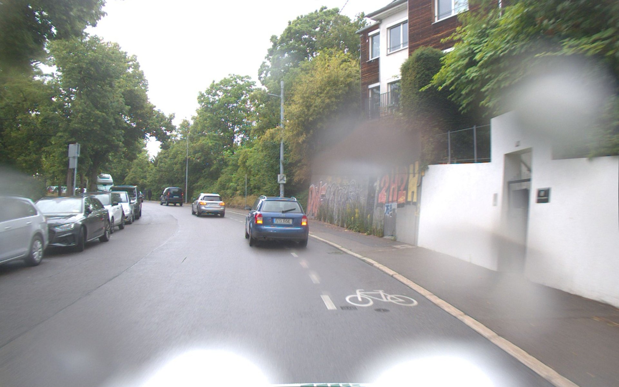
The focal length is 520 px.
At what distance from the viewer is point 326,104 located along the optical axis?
29448 mm

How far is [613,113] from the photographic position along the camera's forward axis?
7.12 metres

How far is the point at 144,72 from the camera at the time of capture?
3533cm

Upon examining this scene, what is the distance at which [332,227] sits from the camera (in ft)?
78.3

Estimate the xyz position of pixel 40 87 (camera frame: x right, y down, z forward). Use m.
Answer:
(-13.97, -5.02, 26.55)

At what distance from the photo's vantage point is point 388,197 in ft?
60.0

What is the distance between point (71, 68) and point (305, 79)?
12815 mm

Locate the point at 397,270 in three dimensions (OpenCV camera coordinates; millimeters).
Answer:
(1685, 1550, 10607)

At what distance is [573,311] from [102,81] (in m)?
26.4

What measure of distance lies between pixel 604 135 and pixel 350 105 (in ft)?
76.1

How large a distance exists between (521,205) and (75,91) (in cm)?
2529

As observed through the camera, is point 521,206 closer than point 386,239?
Yes

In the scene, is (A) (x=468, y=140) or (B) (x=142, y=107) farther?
(B) (x=142, y=107)

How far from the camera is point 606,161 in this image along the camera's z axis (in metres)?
7.59

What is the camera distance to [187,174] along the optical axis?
6414 centimetres

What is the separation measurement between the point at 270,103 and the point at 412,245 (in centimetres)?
2642

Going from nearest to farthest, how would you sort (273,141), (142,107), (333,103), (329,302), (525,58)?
1. (329,302)
2. (525,58)
3. (333,103)
4. (142,107)
5. (273,141)

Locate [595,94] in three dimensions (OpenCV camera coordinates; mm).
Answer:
(4223, -1376, 7813)

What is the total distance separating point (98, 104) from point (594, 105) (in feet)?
82.4

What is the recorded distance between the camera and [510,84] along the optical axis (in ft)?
35.2

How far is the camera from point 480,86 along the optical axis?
40.2ft

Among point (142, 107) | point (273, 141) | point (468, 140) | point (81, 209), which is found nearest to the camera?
point (81, 209)

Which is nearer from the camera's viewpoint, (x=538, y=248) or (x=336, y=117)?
(x=538, y=248)
